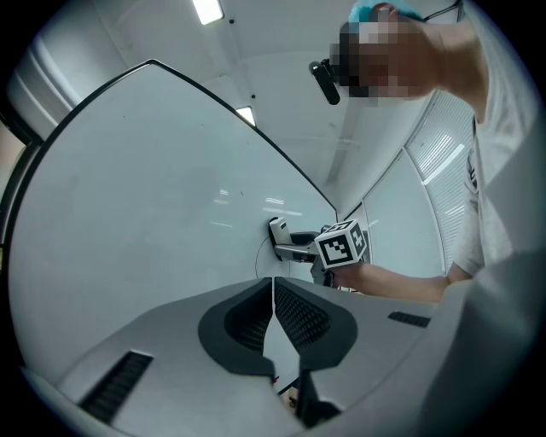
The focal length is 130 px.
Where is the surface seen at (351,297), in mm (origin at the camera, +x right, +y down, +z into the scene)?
(47, 47, 62)

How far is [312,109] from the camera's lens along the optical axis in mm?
1591

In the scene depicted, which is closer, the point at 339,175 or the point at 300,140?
the point at 300,140

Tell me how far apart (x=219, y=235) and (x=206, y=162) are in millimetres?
157

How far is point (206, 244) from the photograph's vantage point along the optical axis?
218 millimetres

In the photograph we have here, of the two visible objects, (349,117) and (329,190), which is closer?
(349,117)

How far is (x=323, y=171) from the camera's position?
112.10 inches

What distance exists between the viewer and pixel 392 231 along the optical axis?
3.726ft

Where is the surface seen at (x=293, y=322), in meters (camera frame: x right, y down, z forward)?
(0.014, 0.069, 0.070)

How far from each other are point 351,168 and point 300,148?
1.062 meters

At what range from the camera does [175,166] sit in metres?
0.193

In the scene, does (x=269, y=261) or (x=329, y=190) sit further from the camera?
(x=329, y=190)

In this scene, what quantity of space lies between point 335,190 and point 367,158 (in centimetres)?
147.5

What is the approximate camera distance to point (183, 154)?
20.7 cm

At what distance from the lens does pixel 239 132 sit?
0.331 metres

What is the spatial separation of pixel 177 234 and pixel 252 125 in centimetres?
40.7

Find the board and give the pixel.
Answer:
[154, 196]

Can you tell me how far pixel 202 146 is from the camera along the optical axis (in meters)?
0.240
